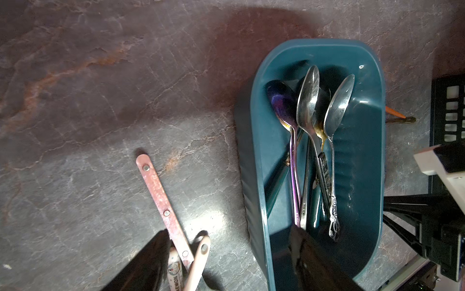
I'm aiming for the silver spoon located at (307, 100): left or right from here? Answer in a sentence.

Relative to the end effector, the silver spoon located at (307, 100) falls on the right.

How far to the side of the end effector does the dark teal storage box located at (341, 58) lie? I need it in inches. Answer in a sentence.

The sideways correction needed to align the end effector with the dark teal storage box is 4.5 inches to the right.

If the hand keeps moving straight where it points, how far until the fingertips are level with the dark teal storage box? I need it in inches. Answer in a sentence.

In the gripper's forward direction, the gap from the tips to the dark teal storage box measures 4.8 inches.

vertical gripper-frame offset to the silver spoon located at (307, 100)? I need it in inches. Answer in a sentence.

According to the wrist camera, the silver spoon located at (307, 100) sits relative to the claw's center line at 1.9 inches up.

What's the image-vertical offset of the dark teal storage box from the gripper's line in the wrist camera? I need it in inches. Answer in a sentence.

The TCP, moving up or down in the tool frame to center on the dark teal storage box, needs to go 3.4 inches up.

